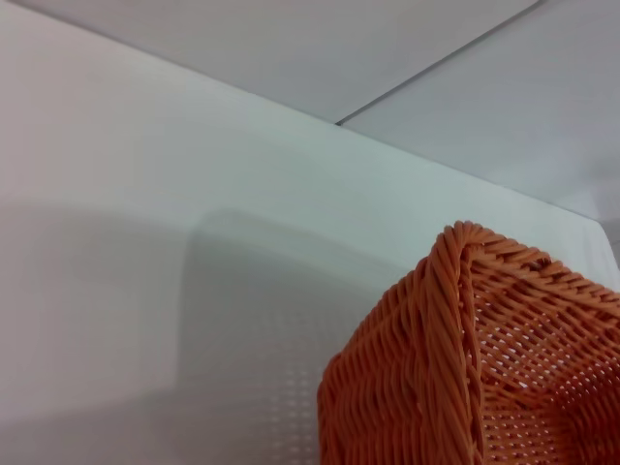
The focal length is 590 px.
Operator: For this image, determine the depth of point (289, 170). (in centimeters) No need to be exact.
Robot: It's roughly 36 centimeters from the lens.
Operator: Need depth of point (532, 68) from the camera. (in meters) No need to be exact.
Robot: It's about 0.39 meters away.
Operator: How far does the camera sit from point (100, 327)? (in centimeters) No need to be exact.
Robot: I'd estimate 24 centimeters.
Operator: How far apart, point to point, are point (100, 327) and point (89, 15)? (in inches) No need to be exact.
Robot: Somewhere around 6 inches.
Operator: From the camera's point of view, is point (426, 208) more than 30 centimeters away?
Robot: yes
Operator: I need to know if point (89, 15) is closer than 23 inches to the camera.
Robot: yes
